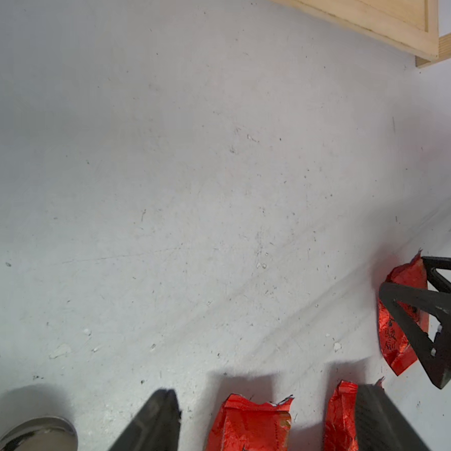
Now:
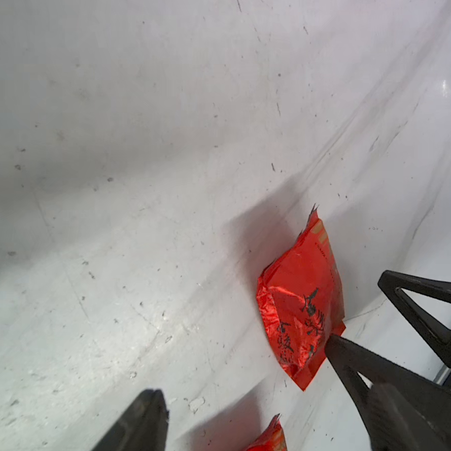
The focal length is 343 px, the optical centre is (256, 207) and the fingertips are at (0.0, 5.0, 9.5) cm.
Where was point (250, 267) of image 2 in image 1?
[372, 276]
